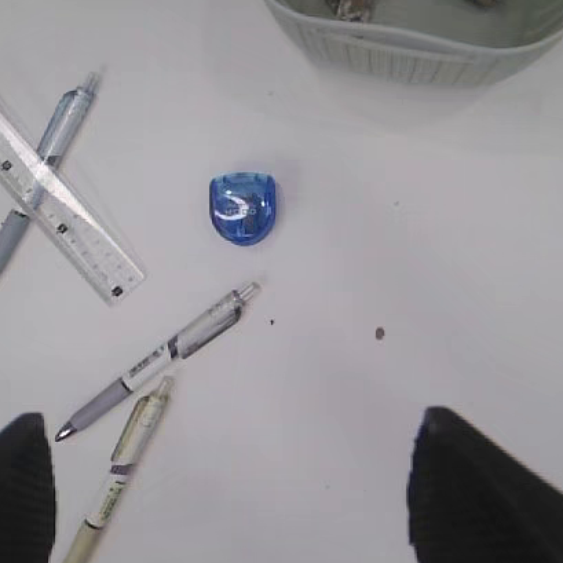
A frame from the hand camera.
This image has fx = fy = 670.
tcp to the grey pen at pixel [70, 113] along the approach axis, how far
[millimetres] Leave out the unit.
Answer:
315
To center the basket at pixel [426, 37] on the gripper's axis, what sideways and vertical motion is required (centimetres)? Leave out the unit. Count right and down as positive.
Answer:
(8.5, -5.1)
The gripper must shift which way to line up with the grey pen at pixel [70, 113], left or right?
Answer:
left
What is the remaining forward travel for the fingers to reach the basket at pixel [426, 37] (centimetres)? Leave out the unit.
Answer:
19.4
